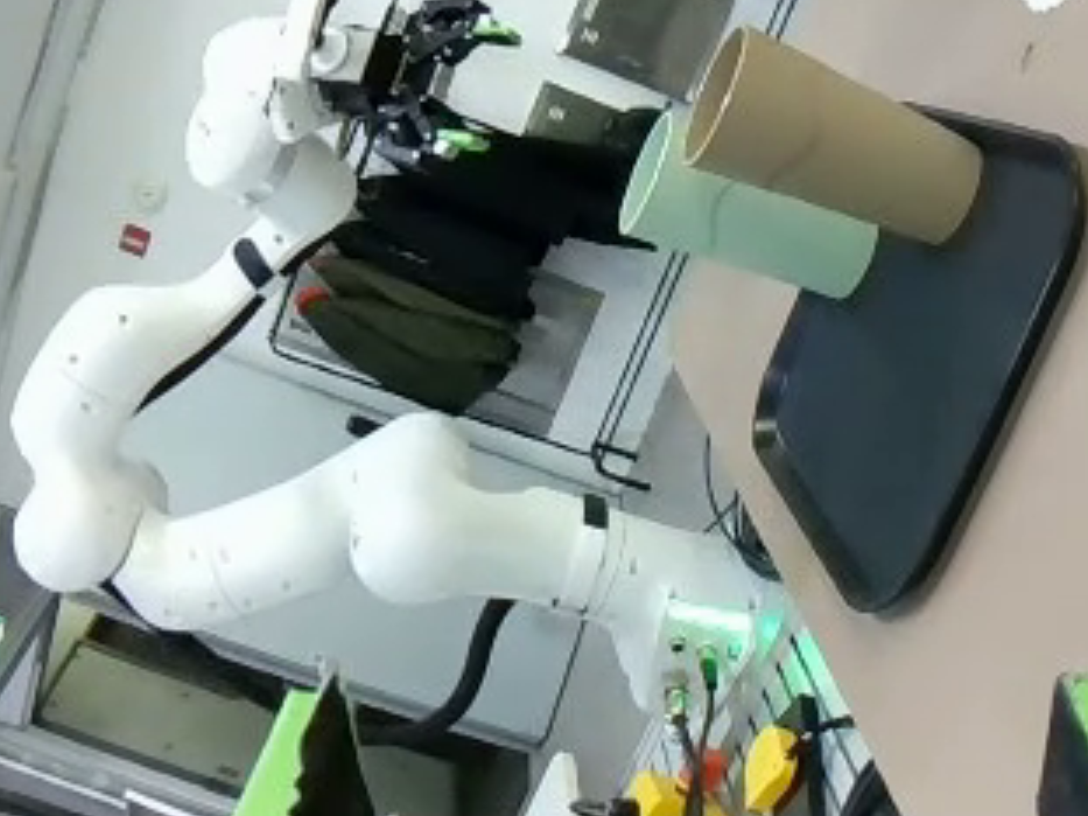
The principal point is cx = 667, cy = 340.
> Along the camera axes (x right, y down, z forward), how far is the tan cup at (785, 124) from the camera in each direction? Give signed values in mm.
[57, -117, 655]
